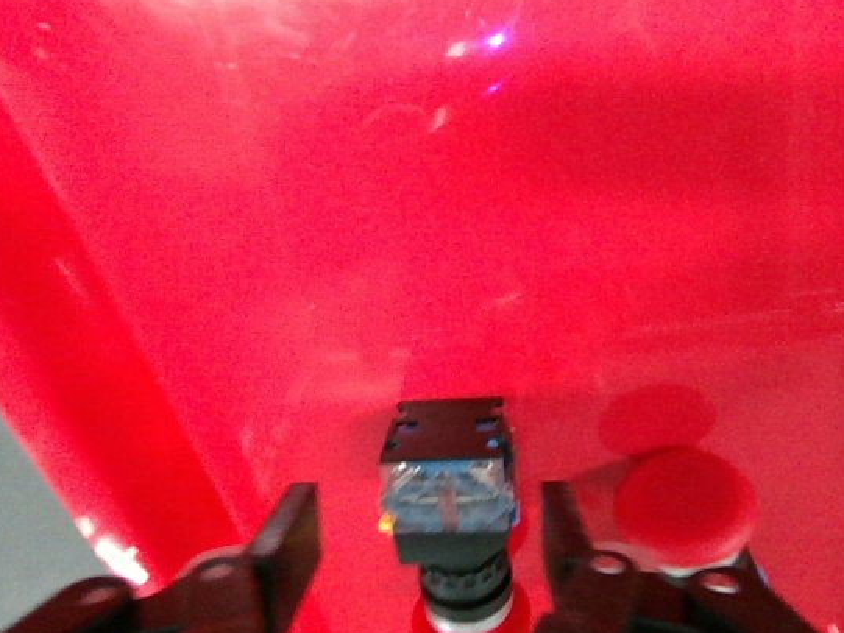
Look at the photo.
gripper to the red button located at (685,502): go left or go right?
right
